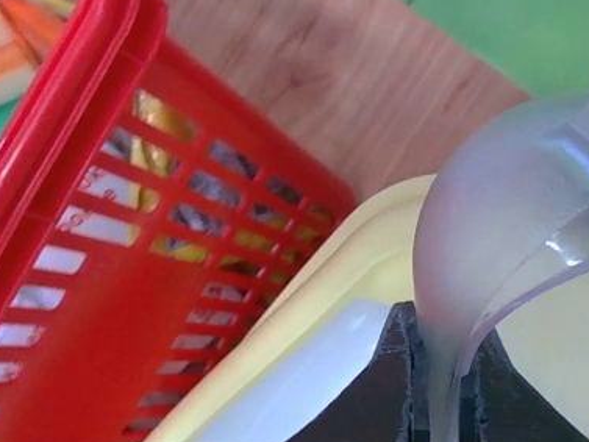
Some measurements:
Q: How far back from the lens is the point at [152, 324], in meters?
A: About 0.323 meters
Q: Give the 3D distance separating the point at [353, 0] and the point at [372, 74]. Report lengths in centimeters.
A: About 5.7 centimeters
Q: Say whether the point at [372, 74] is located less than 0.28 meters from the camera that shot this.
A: No
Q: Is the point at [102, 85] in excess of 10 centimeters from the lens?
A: Yes
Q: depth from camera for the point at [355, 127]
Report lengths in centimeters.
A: About 44.1 centimeters
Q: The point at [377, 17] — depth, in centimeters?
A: About 44.9 centimeters
